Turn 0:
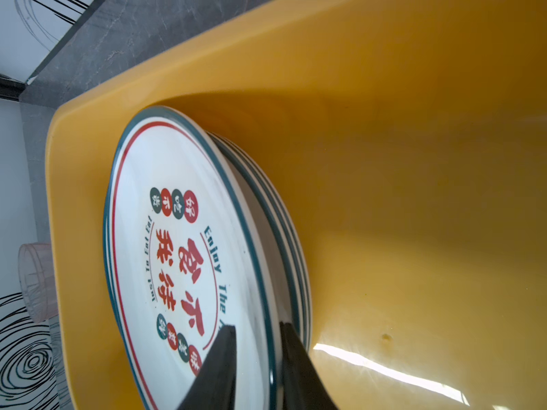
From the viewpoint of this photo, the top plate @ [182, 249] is 14.6 centimeters away.
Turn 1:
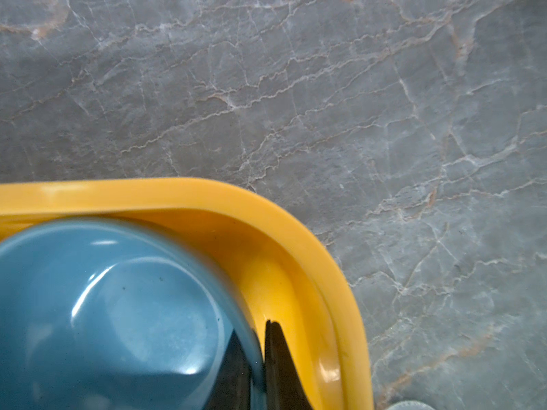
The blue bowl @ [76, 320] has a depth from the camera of 9.5 centimeters.
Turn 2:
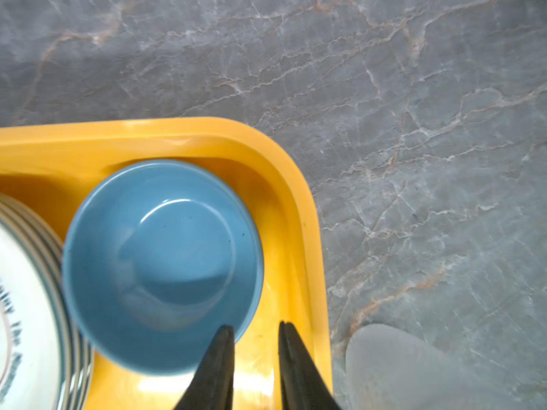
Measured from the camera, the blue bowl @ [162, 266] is 15.4 centimeters away.
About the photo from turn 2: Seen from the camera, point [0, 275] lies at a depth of 13.8 centimeters.
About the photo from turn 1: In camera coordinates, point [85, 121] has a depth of 12.5 centimeters.
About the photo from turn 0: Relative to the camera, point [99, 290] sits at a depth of 20.4 centimeters.
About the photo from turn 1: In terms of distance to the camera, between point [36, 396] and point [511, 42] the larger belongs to point [511, 42].
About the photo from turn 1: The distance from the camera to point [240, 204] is 6.1 centimeters.
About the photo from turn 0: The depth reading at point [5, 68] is 40.3 centimeters.
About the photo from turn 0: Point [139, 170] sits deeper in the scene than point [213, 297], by 2.6 centimeters.
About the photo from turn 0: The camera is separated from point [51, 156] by 16.5 centimeters.
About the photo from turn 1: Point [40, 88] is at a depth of 12.2 centimeters.
